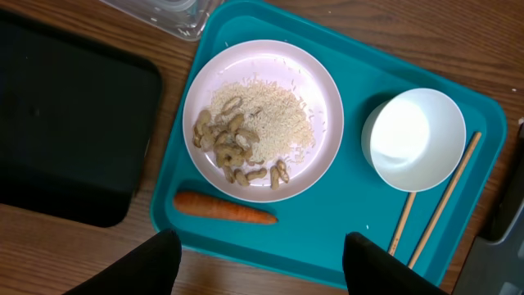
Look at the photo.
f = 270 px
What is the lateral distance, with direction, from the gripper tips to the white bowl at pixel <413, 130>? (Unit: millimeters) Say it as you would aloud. One hundred ninety-seven millimetres right.
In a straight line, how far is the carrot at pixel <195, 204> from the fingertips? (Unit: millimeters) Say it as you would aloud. Two hundred twenty-six millimetres.
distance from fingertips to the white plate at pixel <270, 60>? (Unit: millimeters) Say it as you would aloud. Two hundred fifty-three millimetres.
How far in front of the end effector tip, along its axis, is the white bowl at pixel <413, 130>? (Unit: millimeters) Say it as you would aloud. Two hundred fifty millimetres.
